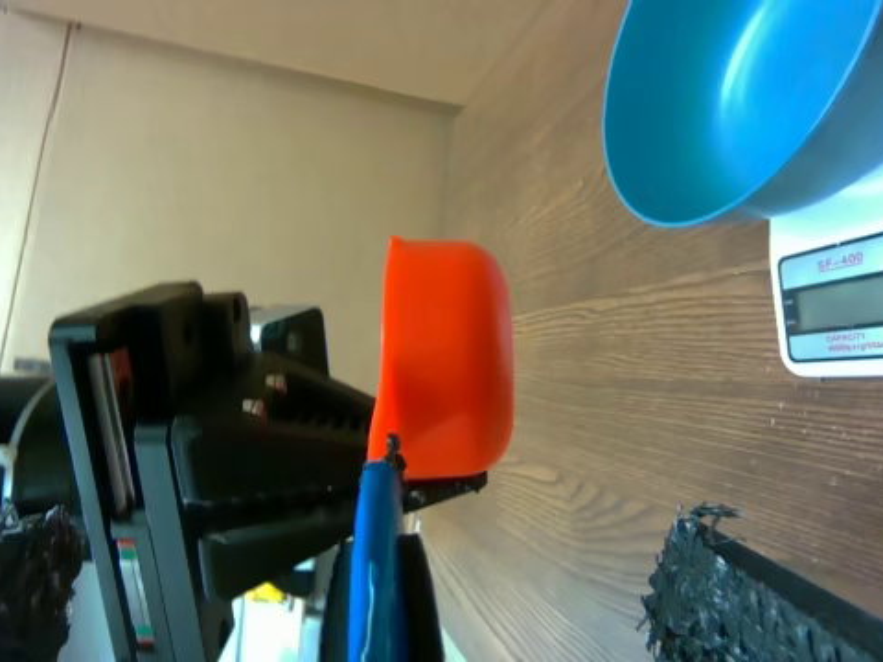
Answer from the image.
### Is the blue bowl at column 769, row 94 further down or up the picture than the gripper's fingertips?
up

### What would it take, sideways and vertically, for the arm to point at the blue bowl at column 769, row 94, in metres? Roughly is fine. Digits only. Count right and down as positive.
(0.21, -0.05)

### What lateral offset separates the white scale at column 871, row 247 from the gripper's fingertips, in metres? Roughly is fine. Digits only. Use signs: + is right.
0.22

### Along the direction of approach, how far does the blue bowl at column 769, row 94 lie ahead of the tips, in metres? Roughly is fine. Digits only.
0.27

